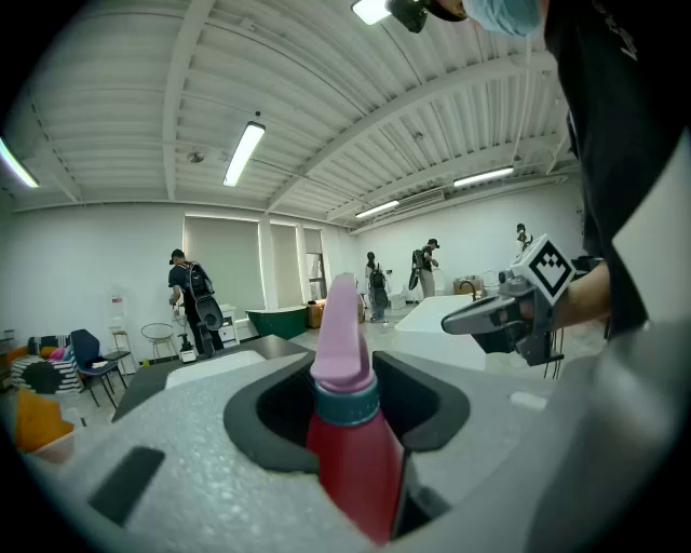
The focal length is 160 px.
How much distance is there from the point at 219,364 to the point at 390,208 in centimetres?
486.5

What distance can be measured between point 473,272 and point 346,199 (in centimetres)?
371.4

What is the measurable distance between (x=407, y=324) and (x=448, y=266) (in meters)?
3.36

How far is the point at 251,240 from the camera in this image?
3284 mm

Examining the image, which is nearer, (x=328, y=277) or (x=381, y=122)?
(x=381, y=122)

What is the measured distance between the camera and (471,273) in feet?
11.64

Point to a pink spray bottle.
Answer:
(349, 455)

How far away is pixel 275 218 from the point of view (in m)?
3.66

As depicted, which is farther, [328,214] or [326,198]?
[328,214]

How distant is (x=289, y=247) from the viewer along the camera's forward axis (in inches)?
157.55

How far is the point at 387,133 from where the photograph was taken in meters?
1.80

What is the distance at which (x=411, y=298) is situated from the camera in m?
4.58

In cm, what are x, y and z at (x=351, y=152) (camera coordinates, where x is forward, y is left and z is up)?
(218.8, -9.7, 185.9)

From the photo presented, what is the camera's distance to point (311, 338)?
286.9cm

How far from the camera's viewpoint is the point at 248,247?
10.637 feet

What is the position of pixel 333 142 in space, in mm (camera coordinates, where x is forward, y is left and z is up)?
(1872, 165, 1788)

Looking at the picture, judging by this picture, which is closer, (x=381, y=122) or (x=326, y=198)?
(x=381, y=122)

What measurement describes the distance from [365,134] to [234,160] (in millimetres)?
1589
